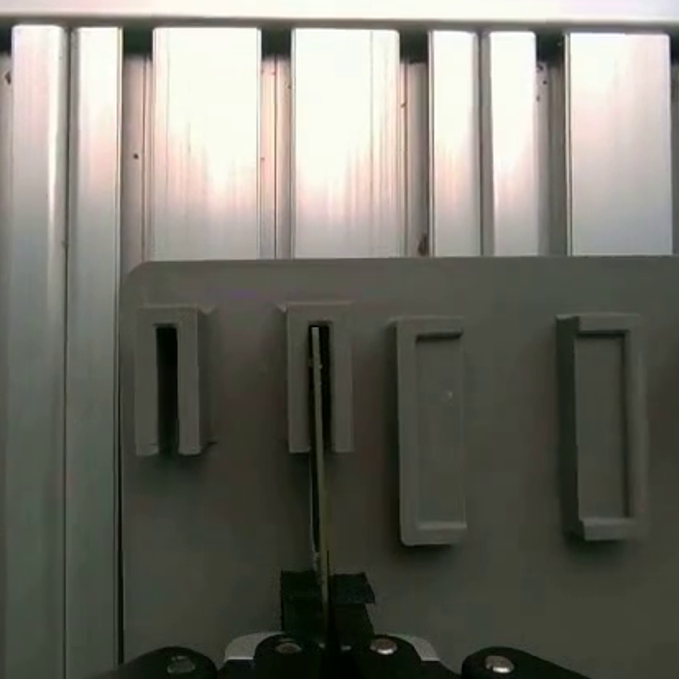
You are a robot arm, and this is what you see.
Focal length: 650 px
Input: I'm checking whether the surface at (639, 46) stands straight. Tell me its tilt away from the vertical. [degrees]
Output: 90
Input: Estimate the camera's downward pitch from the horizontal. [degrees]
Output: 83
